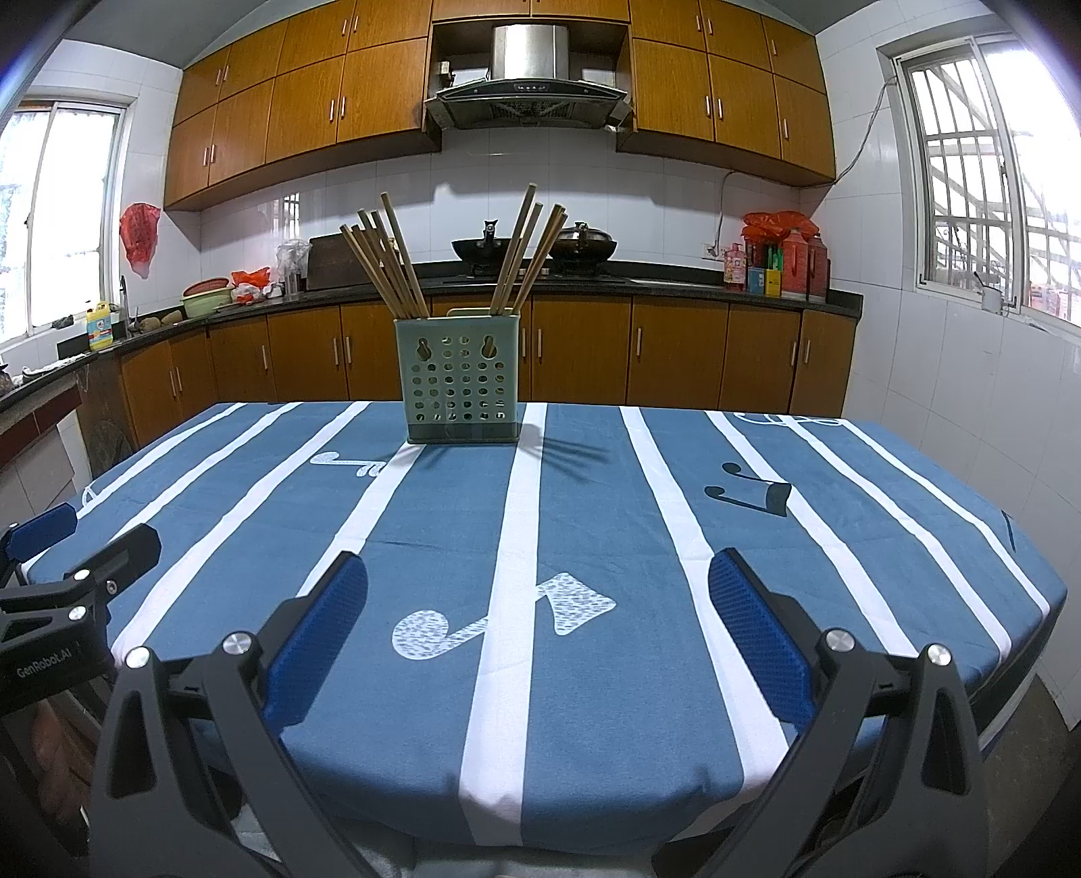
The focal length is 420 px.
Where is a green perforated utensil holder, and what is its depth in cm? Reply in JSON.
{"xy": [456, 360], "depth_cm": 43.2}
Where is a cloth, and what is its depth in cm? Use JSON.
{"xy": [538, 678], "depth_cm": 19.4}
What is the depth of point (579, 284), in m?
1.489
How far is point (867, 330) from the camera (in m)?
1.463
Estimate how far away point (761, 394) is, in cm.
166.1
